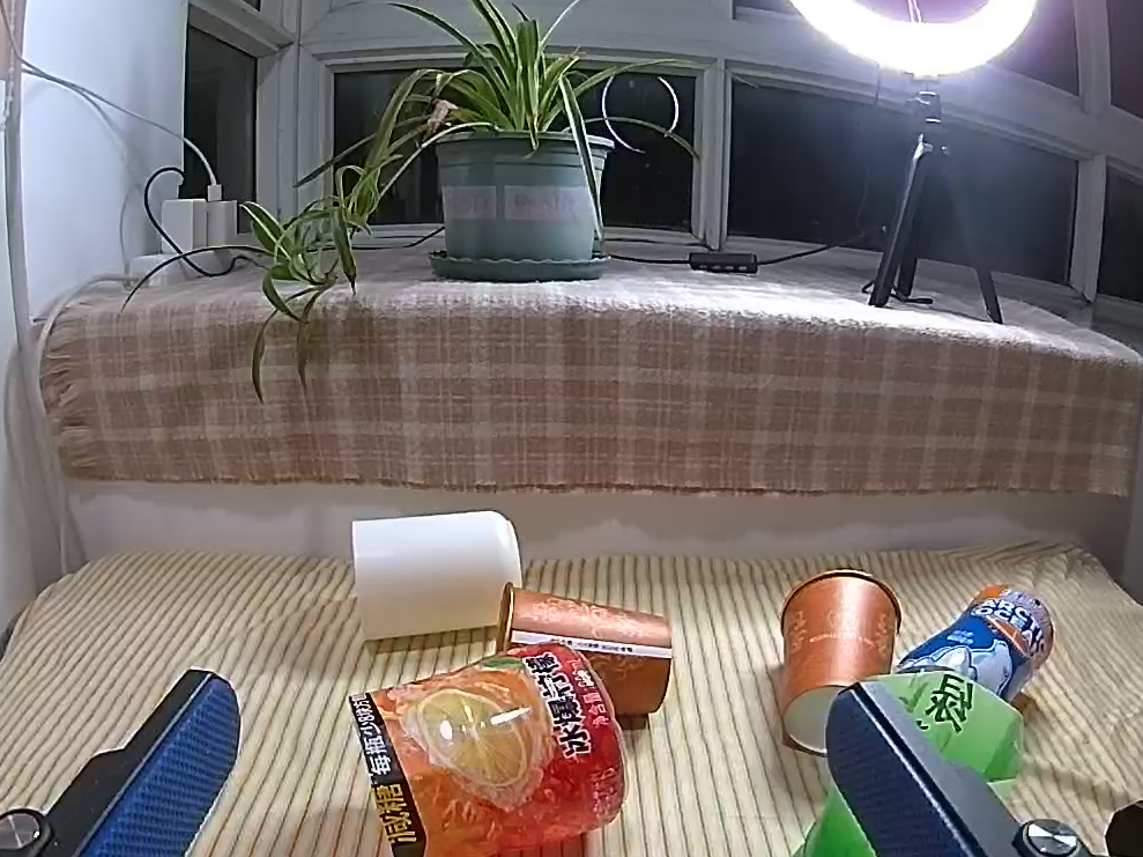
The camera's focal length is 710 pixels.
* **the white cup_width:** 0.066 metres
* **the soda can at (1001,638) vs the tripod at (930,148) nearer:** the soda can
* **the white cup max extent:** 0.093 metres
